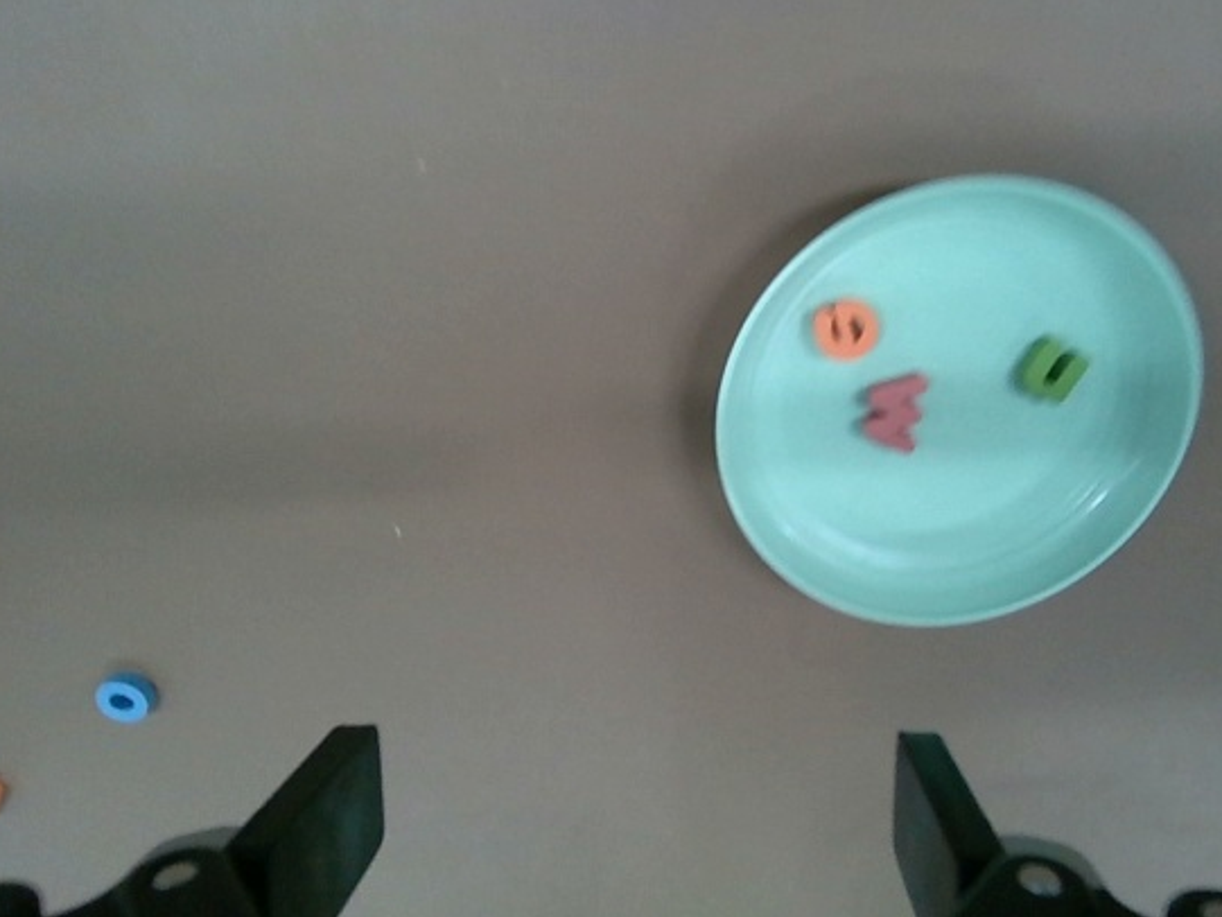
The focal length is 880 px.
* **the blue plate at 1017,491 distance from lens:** 0.398 m
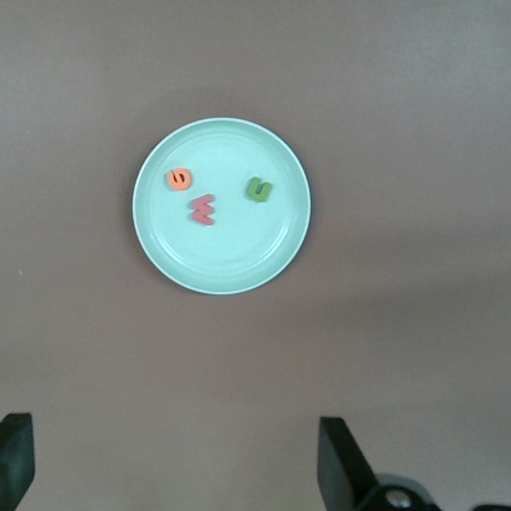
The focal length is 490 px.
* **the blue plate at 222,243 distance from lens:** 0.572 m
